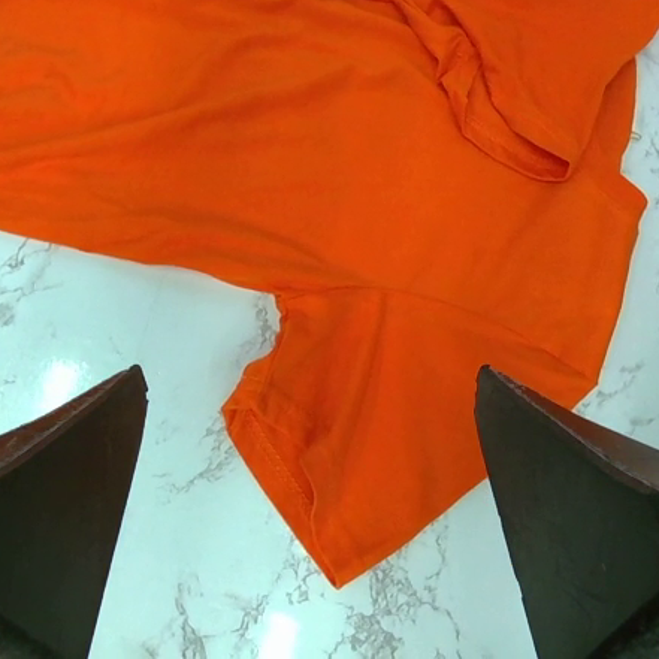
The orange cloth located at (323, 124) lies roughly 25.9 cm from the fingertips.
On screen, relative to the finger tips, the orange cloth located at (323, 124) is higher.
